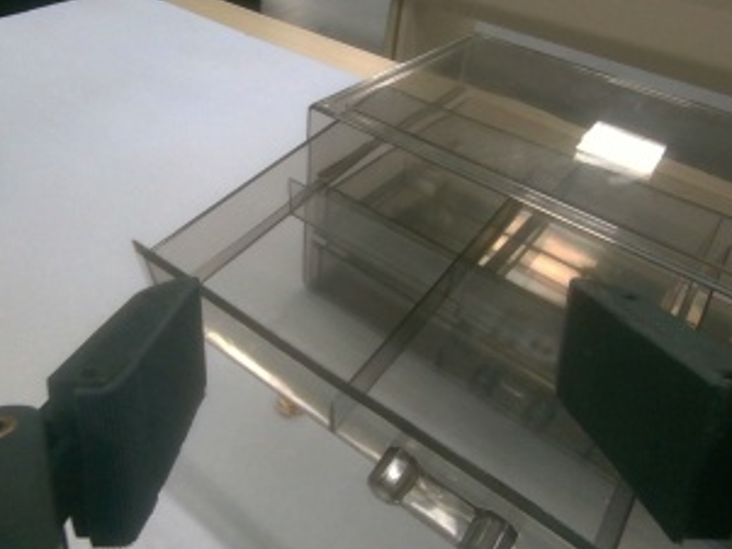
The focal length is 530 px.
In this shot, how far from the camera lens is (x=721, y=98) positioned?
1298mm

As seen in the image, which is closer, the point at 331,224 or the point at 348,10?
the point at 331,224

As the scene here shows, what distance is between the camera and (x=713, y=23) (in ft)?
3.999

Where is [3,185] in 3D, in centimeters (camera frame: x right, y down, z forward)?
(-23.0, -5.6, 32.0)

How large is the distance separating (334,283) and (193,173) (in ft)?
0.489

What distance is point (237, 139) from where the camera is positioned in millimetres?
383

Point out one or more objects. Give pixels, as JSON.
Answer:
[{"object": "chunky clear handle", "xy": [436, 504]}]

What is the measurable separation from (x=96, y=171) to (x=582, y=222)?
0.304 m

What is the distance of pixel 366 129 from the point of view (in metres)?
0.202

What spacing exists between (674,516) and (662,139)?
0.228 m

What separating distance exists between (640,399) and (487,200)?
0.121 metres

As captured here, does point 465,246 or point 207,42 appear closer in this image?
point 465,246

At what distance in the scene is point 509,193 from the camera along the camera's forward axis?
6.98 inches

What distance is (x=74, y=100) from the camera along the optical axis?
0.402m

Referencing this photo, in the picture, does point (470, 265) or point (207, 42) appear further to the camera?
point (207, 42)

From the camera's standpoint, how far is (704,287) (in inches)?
6.35

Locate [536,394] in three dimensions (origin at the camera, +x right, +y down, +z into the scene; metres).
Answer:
(0.069, 0.049, 0.219)

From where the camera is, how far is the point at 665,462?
2.81 inches
